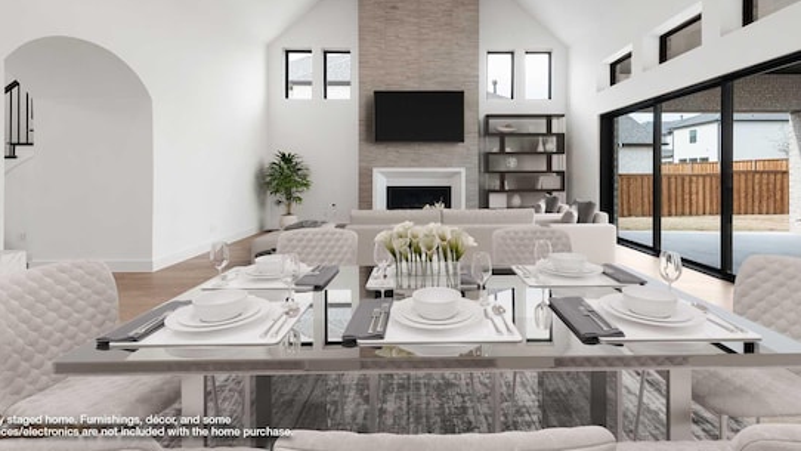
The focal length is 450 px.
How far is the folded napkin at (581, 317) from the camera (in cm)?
120.8
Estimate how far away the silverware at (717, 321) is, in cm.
122.6
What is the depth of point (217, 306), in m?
1.18
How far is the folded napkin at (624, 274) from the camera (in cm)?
171.8
